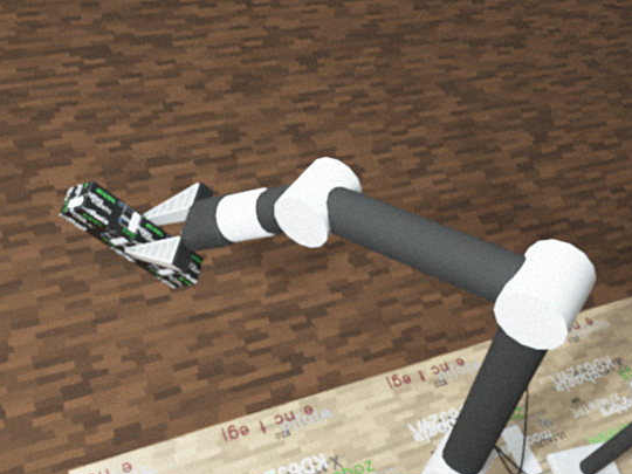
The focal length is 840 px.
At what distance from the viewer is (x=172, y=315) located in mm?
1978

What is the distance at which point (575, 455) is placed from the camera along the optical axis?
124.0 centimetres

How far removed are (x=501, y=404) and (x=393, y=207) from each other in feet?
0.74

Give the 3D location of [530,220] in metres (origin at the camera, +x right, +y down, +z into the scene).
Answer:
(0.614, -0.047, 2.399)

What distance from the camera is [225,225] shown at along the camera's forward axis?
3.124ft

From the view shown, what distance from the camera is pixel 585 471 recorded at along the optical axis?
121.8 cm

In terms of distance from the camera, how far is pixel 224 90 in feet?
7.97

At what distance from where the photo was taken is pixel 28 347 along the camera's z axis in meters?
1.86

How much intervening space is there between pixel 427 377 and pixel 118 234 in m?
0.52

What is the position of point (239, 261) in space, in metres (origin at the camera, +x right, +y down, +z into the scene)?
(-0.191, 0.061, 2.104)

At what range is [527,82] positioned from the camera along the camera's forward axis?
9.020 ft

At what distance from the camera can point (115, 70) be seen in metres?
2.38

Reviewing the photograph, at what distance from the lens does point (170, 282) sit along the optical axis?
114.1 cm

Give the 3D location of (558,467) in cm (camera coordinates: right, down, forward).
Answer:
(35.5, 33.7, 122.3)
